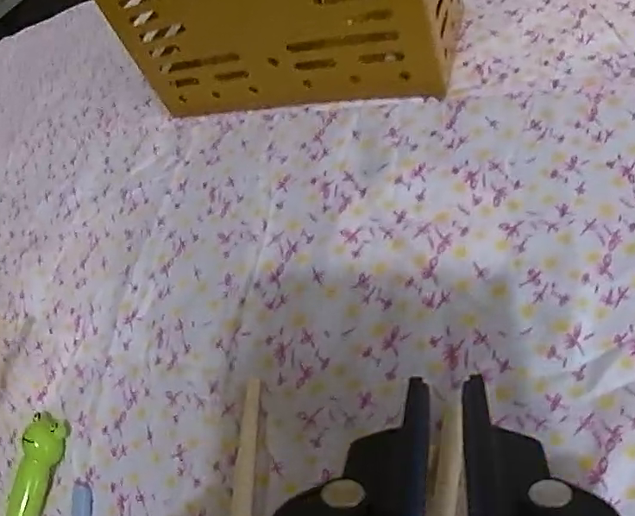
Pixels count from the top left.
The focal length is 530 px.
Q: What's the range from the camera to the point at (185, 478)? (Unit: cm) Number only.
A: 16.6
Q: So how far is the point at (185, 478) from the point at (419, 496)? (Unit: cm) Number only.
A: 11.2
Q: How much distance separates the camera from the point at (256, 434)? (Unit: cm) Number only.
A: 16.4
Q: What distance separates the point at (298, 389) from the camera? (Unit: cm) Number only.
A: 16.7
